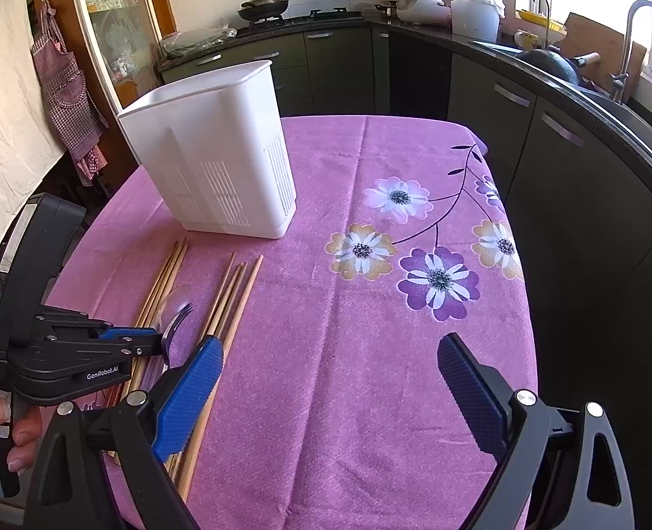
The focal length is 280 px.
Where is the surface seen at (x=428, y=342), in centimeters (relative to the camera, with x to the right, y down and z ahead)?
(7.6, 5.8, 19.7)

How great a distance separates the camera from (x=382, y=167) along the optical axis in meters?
0.331

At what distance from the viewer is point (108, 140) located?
976 millimetres

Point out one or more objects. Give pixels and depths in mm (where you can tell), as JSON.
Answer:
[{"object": "table", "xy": [376, 374], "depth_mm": 189}, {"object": "chopsticks", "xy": [232, 301], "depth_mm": 237}, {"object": "apron", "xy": [66, 93]}]

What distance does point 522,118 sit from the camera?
50.4 cm

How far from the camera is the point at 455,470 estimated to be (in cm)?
13.7

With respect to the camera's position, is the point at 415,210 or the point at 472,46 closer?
the point at 415,210

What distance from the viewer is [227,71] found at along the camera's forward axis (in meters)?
0.192

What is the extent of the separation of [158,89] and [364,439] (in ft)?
1.161

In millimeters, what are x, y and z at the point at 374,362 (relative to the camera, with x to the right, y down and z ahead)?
(35, 70, 195)

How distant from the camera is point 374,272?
24.0 cm

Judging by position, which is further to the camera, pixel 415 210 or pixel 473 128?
pixel 473 128

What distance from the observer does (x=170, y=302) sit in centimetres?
24.5

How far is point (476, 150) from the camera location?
34.1cm

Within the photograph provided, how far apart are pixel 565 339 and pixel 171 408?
779 mm

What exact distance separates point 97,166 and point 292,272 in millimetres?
1448

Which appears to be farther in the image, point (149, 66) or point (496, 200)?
point (149, 66)

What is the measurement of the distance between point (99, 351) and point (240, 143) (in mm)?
167
